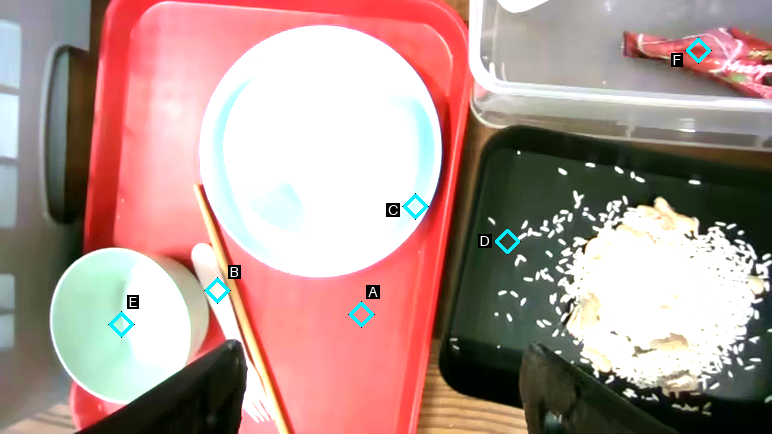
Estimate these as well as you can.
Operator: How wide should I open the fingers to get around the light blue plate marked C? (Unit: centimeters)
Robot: 18.5 cm
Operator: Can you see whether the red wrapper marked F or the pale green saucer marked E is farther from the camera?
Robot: the pale green saucer
